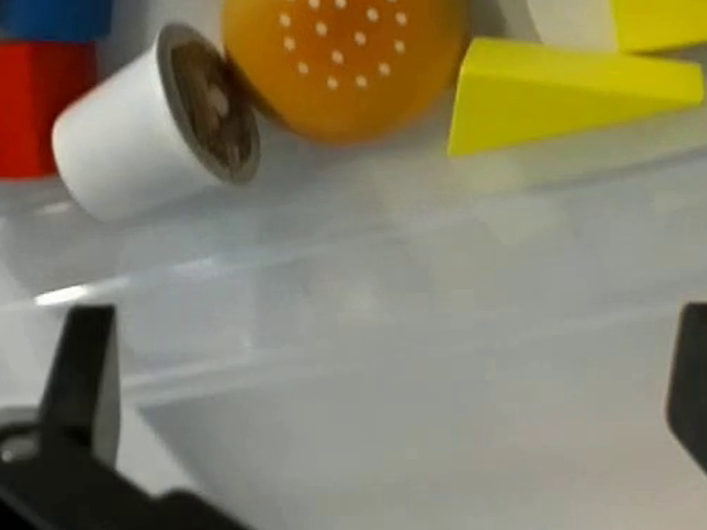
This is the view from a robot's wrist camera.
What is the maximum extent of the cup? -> 60 mm.
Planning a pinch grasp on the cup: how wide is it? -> 41 mm.
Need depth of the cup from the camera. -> 287 mm.
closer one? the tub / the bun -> The bun.
